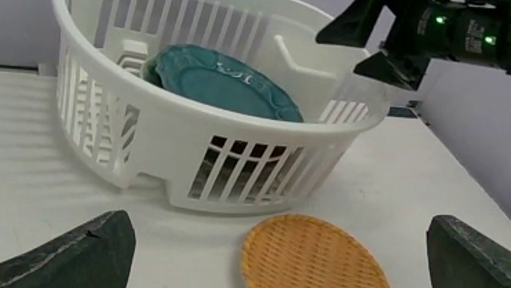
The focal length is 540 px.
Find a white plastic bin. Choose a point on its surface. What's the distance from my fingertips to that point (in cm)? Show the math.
Where the fingertips would meet: pixel (276, 226), depth ≈ 14.9 cm
White plastic bin: pixel (124, 7), depth ≈ 71.8 cm
Forward = object depth - fingertip depth = 71.8 - 14.9 = 56.9 cm
Right of the fingertips ≈ -22.3 cm
Down from the fingertips ≈ -22.6 cm
Total distance = √(forward² + right² + down²) = √(56.9² + (-22.3)² + (-22.6)²) = 65.2 cm
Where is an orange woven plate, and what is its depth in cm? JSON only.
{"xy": [311, 277], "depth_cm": 60.3}
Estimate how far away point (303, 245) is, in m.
0.631
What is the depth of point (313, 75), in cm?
77.7
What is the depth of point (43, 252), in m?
0.110
